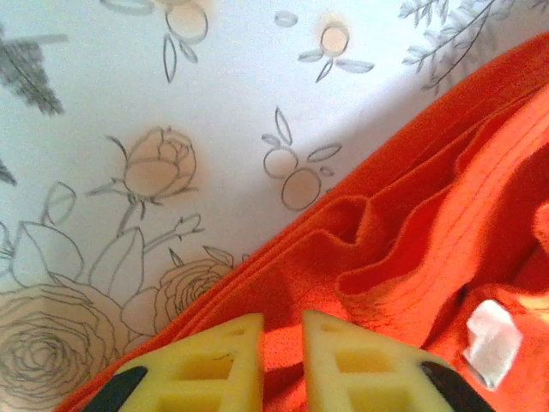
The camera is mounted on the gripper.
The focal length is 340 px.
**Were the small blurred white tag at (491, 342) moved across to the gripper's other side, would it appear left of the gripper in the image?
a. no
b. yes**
b

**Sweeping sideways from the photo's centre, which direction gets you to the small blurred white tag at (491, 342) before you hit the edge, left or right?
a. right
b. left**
a

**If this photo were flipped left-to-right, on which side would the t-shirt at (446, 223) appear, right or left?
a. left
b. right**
a

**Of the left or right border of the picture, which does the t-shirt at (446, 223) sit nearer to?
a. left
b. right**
b

